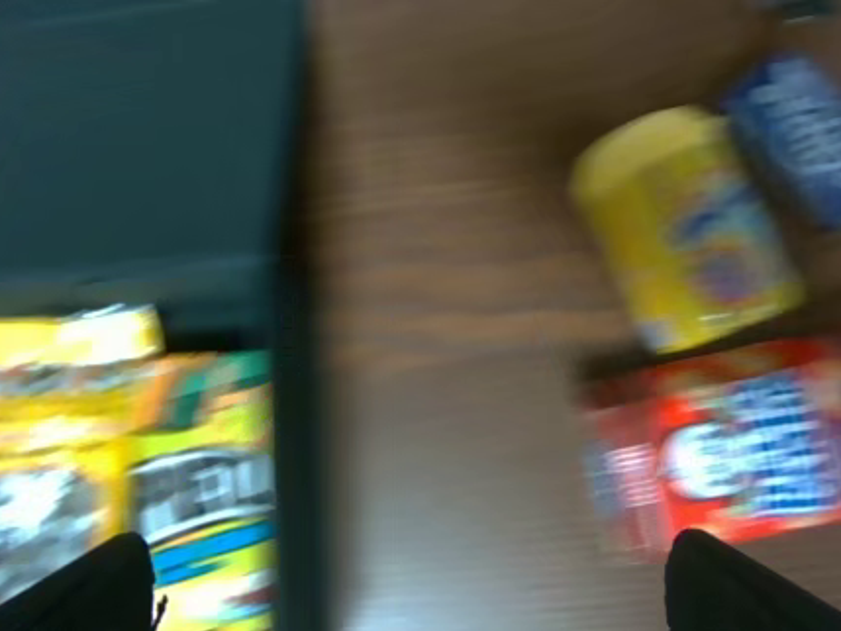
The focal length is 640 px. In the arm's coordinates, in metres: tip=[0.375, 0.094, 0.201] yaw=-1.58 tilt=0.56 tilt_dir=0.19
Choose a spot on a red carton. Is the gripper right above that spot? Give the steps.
Red carton: at (798, 441)
Spot straight below the gripper: (454, 475)
Error right in the picture: about 0.137 m
Error up in the picture: about 0.018 m
Picture right, in the arm's axes = (cos(yaw), sin(yaw)) = (cos(-1.58), sin(-1.58)) = (-0.009, -1.000)
Picture up, in the arm's axes = (-sin(yaw), cos(yaw)) = (1.000, -0.009)
Move = error right * picture right + error up * picture up = 0.137 * (-0.009, -1.000) + 0.018 * (1.000, -0.009) = (0.017, -0.137) m
Goal = tip + move = (0.375, 0.094) + (0.017, -0.137) = (0.392, -0.043) m
Distance to move = sqrt(0.017^2 + (-0.137)^2) = 0.138 m
Lined up (within 0.02 m)? 0.138 >= 0.02, so no
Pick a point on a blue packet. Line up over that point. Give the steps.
Blue packet: at (814, 134)
Spot straight below the gripper: (454, 475)
Error right in the picture: about 0.158 m
Error up in the picture: about 0.151 m
Picture right, in the arm's axes = (cos(yaw), sin(yaw)) = (cos(-1.58), sin(-1.58)) = (-0.009, -1.000)
Picture up, in the arm's axes = (-sin(yaw), cos(yaw)) = (1.000, -0.009)
Move = error right * picture right + error up * picture up = 0.158 * (-0.009, -1.000) + 0.151 * (1.000, -0.009) = (0.150, -0.159) m
Goal = tip + move = (0.375, 0.094) + (0.150, -0.159) = (0.525, -0.065) m
Distance to move = sqrt(0.150^2 + (-0.159)^2) = 0.219 m
Lined up before the move (within 0.02 m)? 0.219 >= 0.02, so no
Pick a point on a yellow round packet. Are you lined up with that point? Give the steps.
Yellow round packet: at (685, 216)
Spot straight below the gripper: (454, 475)
Error right in the picture: about 0.093 m
Error up in the picture: about 0.106 m
Picture right, in the arm's axes = (cos(yaw), sin(yaw)) = (cos(-1.58), sin(-1.58)) = (-0.009, -1.000)
Picture up, in the arm's axes = (-sin(yaw), cos(yaw)) = (1.000, -0.009)
Move = error right * picture right + error up * picture up = 0.093 * (-0.009, -1.000) + 0.106 * (1.000, -0.009) = (0.105, -0.094) m
Goal = tip + move = (0.375, 0.094) + (0.105, -0.094) = (0.480, 0.000) m
Distance to move = sqrt(0.105^2 + (-0.094)^2) = 0.141 m
Lined up (within 0.02 m)? 0.141 >= 0.02, so no
